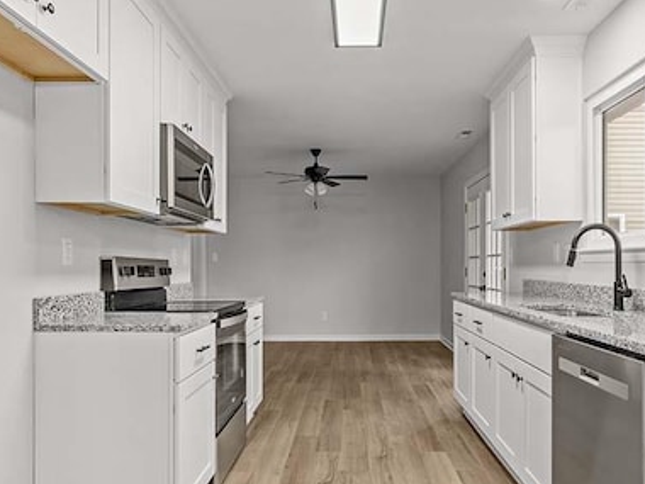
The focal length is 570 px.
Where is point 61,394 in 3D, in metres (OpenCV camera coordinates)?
(-0.98, 0.58, 2.20)

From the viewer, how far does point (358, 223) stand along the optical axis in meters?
8.65

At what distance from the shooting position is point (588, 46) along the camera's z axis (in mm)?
3438

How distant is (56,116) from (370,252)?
657 centimetres

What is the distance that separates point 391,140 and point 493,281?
1870 millimetres

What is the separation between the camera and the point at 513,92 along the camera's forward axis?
3.95m

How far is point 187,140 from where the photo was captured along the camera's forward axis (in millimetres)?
3345

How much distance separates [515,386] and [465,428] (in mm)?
1198

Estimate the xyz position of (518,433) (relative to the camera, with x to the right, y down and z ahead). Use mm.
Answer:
(943, 921, 2645)

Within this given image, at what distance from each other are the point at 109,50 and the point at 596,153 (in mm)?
2705

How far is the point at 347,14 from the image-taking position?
3167mm

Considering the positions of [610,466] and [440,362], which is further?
[440,362]

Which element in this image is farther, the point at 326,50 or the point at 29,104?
the point at 326,50

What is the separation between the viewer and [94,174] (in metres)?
2.31

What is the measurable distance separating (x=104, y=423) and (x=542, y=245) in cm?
317

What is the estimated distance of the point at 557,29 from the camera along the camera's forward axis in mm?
3374

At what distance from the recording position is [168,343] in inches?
87.2

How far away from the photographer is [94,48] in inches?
89.3

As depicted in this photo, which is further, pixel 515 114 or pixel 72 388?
pixel 515 114

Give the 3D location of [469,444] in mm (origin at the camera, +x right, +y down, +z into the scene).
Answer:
(912, 1252, 3427)

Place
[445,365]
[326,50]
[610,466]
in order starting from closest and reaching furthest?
[610,466] < [326,50] < [445,365]

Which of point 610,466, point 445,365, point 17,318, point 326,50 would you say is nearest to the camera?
point 610,466

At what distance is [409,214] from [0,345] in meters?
7.12
